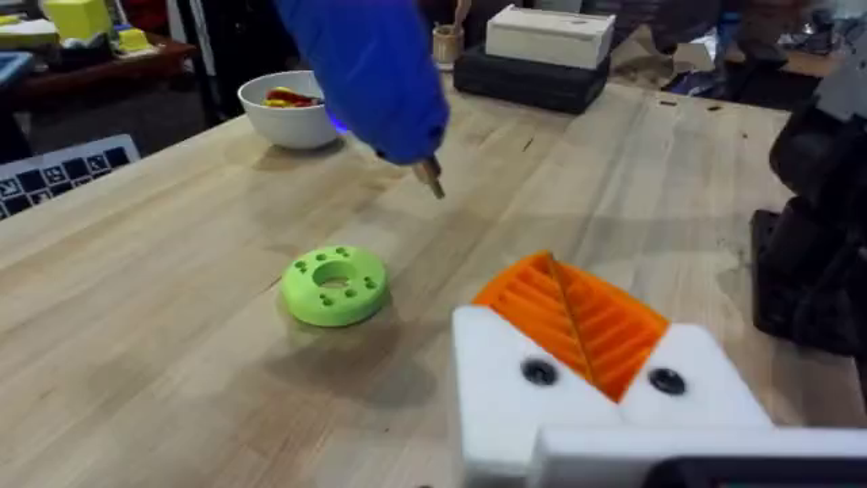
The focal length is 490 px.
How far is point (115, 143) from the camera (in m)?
1.384
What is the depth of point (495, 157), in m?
0.653
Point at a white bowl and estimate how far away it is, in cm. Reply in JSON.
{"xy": [290, 114], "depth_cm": 58.7}
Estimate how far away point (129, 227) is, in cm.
51.0
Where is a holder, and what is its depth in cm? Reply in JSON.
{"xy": [335, 285], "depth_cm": 43.3}
